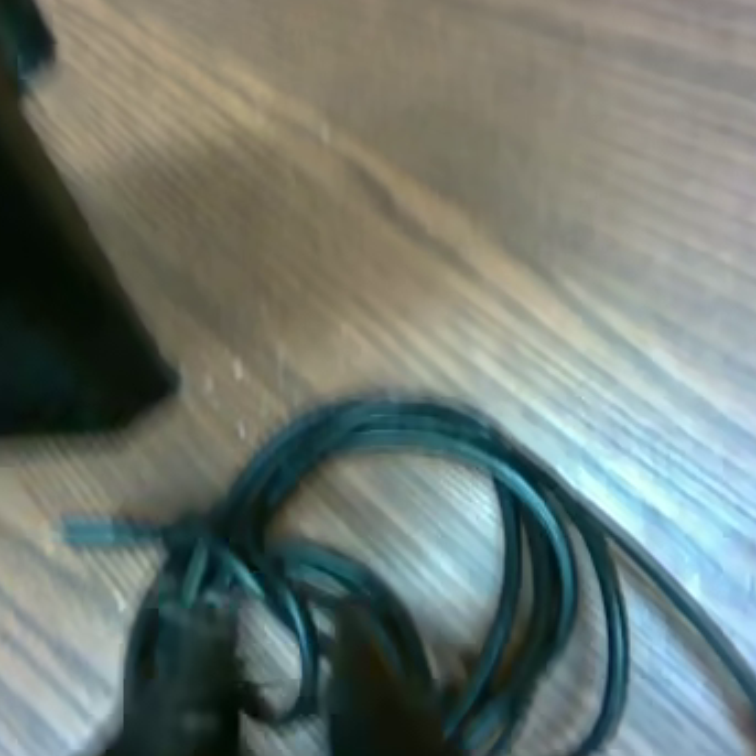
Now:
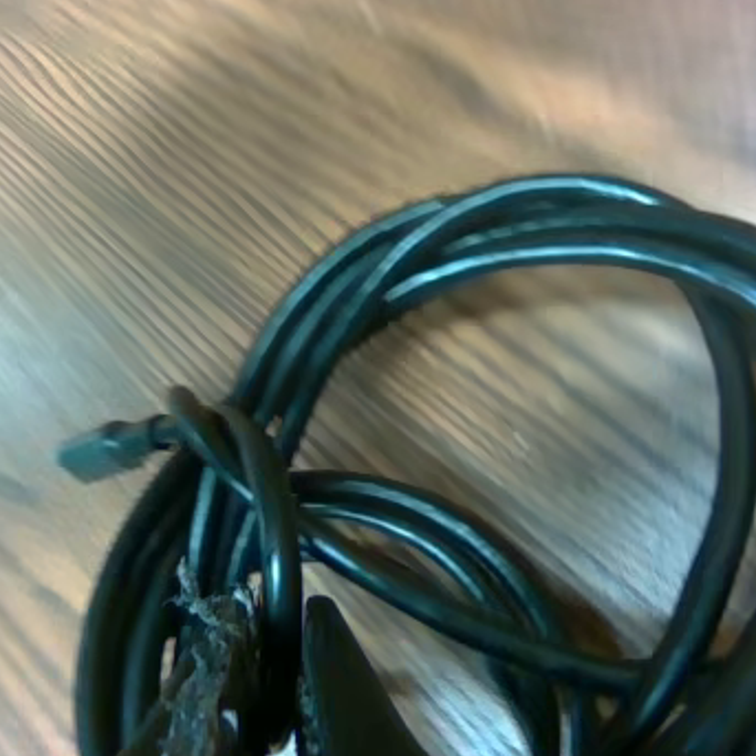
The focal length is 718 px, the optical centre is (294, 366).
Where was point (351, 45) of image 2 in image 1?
[308, 152]
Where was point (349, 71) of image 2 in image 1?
[305, 169]
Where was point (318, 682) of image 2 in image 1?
on the gripper
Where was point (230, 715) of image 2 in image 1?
on the gripper
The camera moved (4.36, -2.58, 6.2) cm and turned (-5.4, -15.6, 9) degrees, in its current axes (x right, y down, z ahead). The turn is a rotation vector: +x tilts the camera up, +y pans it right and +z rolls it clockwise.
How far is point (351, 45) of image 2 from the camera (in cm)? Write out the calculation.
Same point in image 1: (308, 152)
Lens distortion: small
Corrected for the turn = (308, 152) rotated by (5.4, 15.6, -9) degrees = (470, 51)
Parallax in x = 470 - 351 = 119 px
Pixels from centre = 470 - 294 = 176 px
Depth = (focal length · move right - pixels from centre · move ahead) / parallax = (718 · 4.36 - 176 · 6.2) / 119 = (3130.48 - 1091.2) / 119 = 2039.28 / 119 = 17.1 cm
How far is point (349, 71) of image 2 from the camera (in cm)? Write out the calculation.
Same point in image 1: (305, 169)
Lens distortion: small
Corrected for the turn = (305, 169) rotated by (5.4, 15.6, -9) degrees = (470, 70)
Parallax in x = 470 - 349 = 121 px
Pixels from centre = 470 - 294 = 176 px
Depth = (focal length · move right - pixels from centre · move ahead) / parallax = (718 · 4.36 - 176 · 6.2) / 121 = (3130.48 - 1091.2) / 121 = 2039.28 / 121 = 16.9 cm
